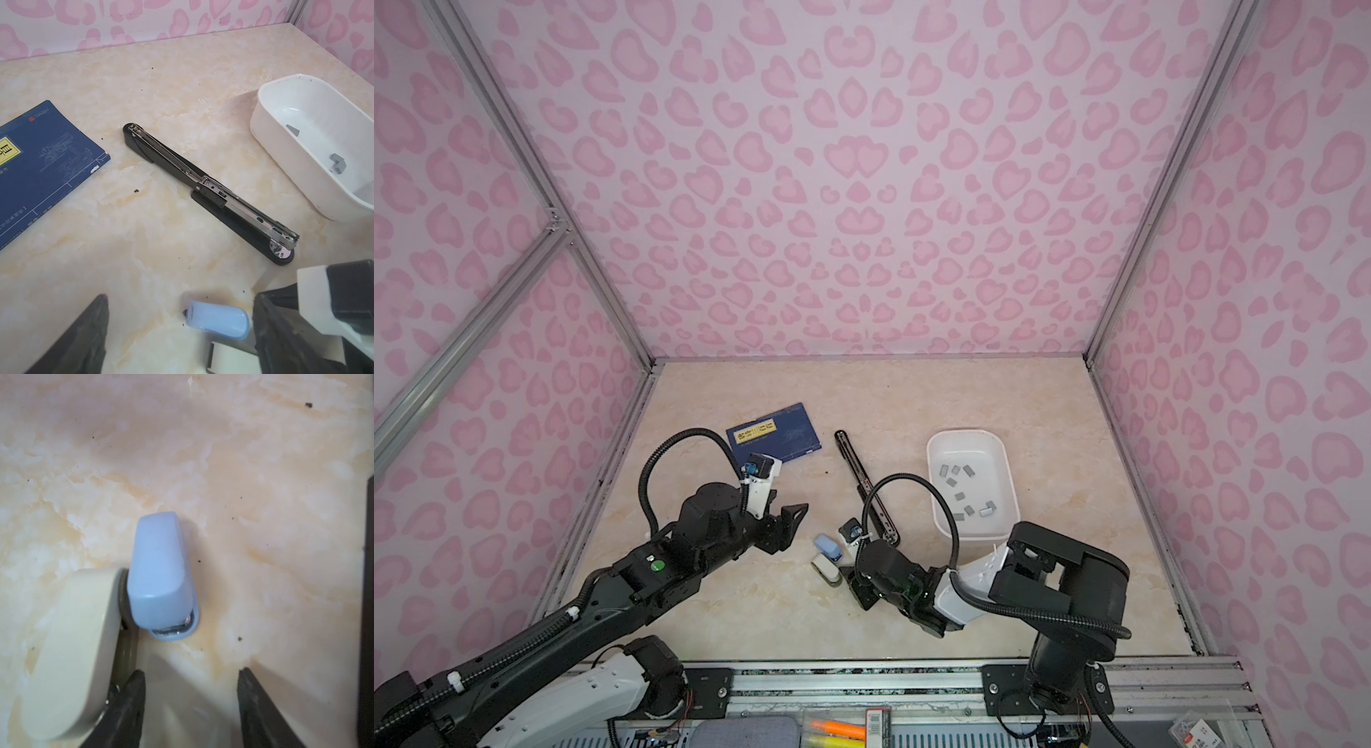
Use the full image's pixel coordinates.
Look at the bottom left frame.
how far do the fingers have to go forward to get to the small blue stapler at (161, 574)
Use mm.
10 mm
Which way, and how far, should the hand shift sideways to be centered on the small cream stapler at (73, 649)?
A: 41 mm to the right
B: 41 mm to the left
B: 41 mm to the left
I need to line up with the small blue stapler at (161, 574). How far sideways in mm?
10 mm to the left
